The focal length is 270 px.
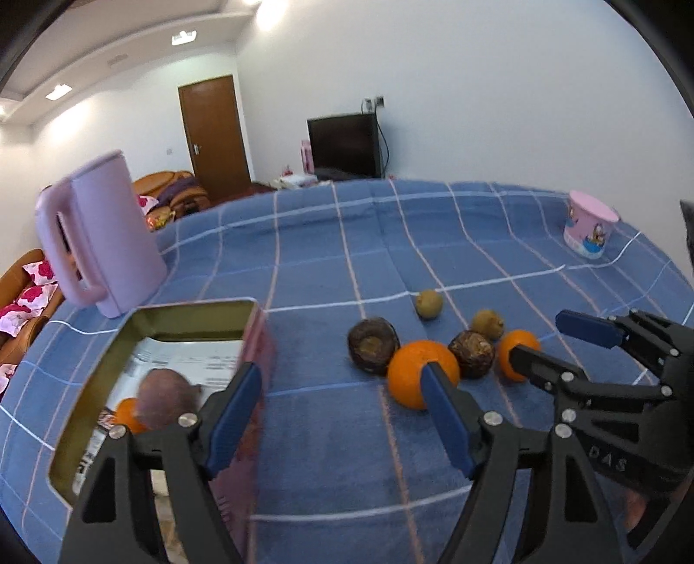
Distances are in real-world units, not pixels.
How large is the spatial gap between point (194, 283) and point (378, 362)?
0.264m

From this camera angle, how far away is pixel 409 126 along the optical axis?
1.256 meters

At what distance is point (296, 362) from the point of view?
204 mm

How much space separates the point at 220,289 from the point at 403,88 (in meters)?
1.531

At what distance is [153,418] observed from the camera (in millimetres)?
122

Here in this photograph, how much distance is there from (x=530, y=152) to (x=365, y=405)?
3.968ft

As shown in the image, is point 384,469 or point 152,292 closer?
point 384,469

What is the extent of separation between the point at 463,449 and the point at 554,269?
0.330 metres

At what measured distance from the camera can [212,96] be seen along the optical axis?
2.826 meters

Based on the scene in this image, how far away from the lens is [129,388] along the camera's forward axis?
0.580ft

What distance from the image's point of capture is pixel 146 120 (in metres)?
2.402

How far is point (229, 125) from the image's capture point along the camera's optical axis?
3.237m

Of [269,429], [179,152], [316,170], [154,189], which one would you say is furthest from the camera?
[179,152]

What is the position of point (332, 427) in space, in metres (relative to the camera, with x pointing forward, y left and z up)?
(0.157, 0.004, -0.084)

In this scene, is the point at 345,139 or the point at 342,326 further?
the point at 345,139

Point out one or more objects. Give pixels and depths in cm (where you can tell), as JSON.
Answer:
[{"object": "purple fruit", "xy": [167, 401], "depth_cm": 12.9}, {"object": "pink cartoon cup", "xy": [590, 230]}, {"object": "pink tin box", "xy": [259, 347], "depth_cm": 17.9}, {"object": "lilac kettle", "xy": [98, 247]}]

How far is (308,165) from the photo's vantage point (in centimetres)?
214.3

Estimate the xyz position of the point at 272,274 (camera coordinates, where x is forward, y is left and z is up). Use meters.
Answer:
(0.310, 0.080, 0.027)
